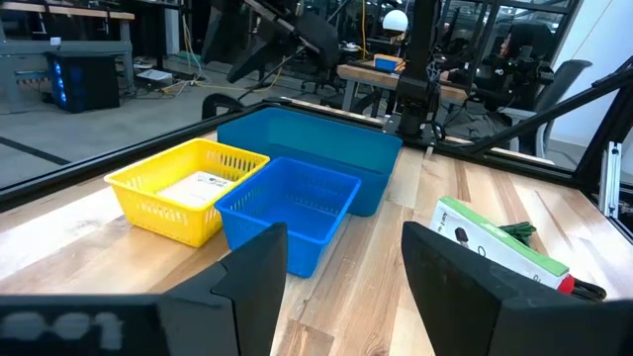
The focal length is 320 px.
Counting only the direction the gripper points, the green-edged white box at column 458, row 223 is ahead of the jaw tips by 173 mm.
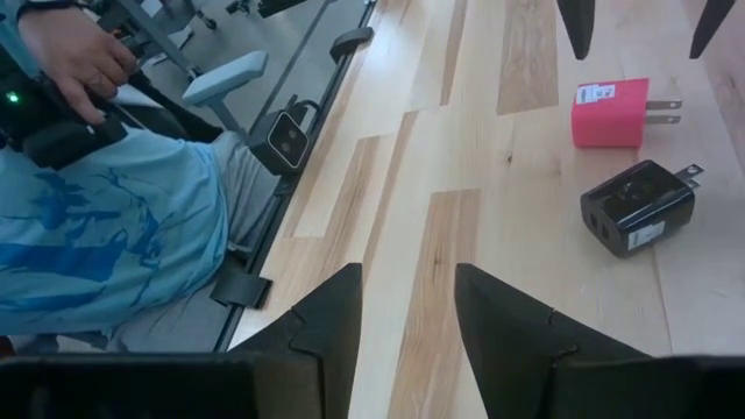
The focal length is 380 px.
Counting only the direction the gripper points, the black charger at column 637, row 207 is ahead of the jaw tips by 77 mm.
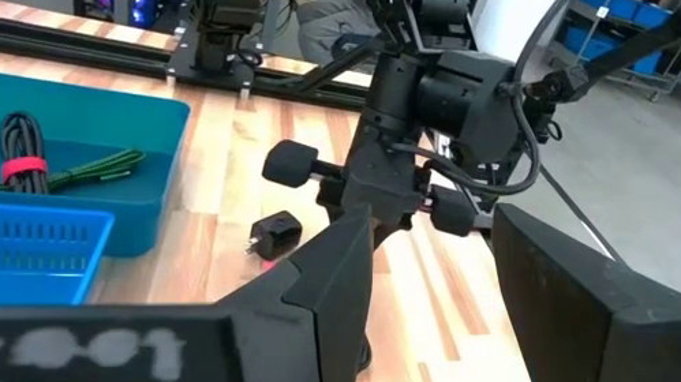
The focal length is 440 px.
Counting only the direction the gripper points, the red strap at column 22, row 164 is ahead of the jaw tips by 255 mm.
